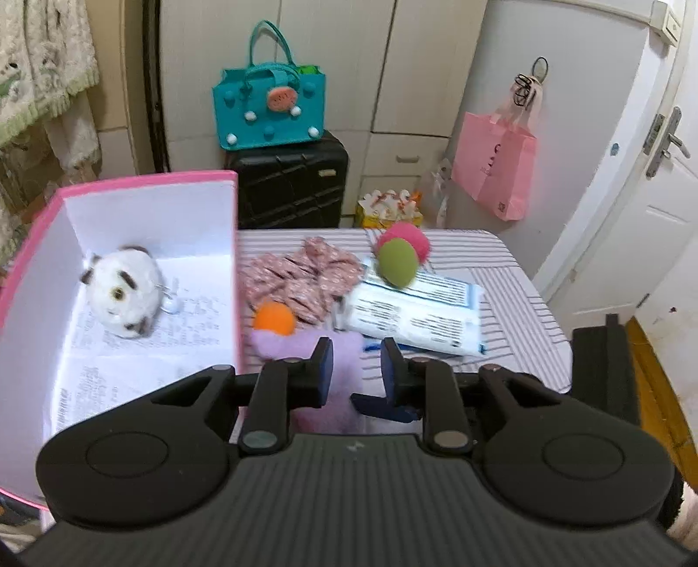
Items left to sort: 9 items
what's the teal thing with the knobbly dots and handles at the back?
It's a teal handbag.
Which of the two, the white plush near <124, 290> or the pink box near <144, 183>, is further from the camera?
Farther: the pink box
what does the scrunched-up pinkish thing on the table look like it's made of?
It looks like soft fabric.
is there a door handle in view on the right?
Yes, there is.
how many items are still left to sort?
There are 9 items left to sort.
